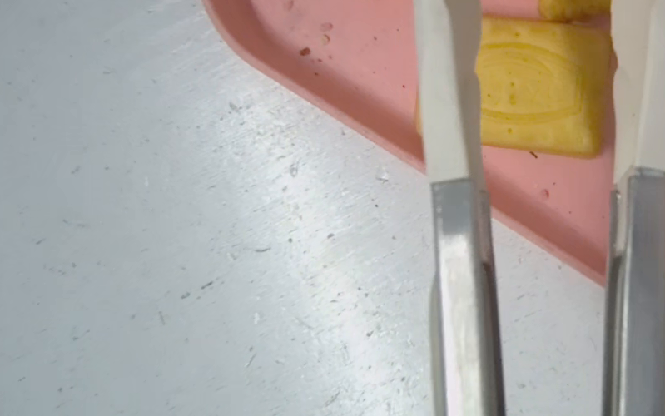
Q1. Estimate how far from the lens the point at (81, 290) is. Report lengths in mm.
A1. Roughly 213 millimetres.

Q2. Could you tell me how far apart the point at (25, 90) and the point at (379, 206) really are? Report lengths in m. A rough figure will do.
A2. Roughly 0.12 metres.

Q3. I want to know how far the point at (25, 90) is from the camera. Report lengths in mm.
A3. Roughly 211 millimetres.

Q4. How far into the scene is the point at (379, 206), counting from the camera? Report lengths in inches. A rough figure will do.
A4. Roughly 7 inches.

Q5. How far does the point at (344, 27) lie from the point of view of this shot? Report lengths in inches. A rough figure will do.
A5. Roughly 7 inches.

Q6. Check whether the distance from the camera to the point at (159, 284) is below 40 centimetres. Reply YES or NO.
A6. YES.

